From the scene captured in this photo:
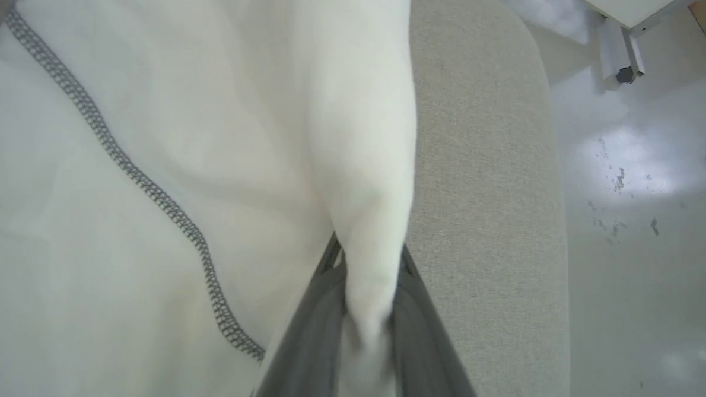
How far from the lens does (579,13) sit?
3.524 feet

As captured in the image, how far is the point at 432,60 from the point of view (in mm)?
226

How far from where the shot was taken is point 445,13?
25.3 cm

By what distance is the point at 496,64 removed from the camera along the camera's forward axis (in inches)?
10.02

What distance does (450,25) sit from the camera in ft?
0.818

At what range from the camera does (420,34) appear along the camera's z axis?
22.9cm

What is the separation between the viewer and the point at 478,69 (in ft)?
0.799
